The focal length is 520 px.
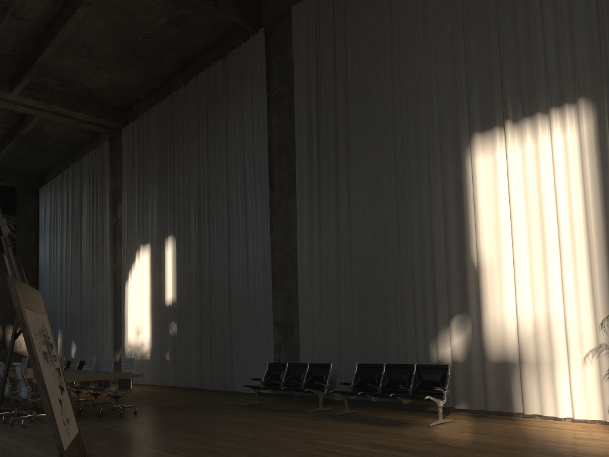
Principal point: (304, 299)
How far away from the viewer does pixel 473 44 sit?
840 centimetres

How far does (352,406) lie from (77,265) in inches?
584

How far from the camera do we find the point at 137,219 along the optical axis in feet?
54.9

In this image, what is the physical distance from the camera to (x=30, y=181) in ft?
79.7

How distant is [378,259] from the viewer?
9664 millimetres

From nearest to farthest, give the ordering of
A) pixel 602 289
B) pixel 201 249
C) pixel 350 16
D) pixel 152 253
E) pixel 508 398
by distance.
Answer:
pixel 602 289 < pixel 508 398 < pixel 350 16 < pixel 201 249 < pixel 152 253

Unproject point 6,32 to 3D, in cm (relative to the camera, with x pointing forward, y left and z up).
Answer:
(1341, 763, 684)

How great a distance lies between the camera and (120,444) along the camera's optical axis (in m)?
6.57

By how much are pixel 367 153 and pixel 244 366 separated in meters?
5.68

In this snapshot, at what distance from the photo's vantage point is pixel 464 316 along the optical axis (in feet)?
27.3

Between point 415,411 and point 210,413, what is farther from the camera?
point 210,413

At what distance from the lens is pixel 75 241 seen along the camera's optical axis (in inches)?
813

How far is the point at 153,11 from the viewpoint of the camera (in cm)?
1275

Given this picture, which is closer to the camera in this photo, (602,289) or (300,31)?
(602,289)

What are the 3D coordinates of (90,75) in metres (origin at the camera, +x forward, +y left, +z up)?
(15.62, 6.39, 6.69)

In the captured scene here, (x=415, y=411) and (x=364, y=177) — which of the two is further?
(x=364, y=177)

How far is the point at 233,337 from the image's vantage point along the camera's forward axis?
12.9 metres

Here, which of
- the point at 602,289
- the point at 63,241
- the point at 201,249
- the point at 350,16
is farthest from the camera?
the point at 63,241

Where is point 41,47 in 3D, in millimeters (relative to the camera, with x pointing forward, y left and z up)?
(13504, 6784, 6505)

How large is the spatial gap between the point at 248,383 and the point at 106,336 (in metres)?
8.15

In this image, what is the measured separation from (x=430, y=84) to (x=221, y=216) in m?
6.35

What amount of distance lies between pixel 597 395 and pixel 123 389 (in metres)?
7.72

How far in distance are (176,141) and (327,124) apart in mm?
6167
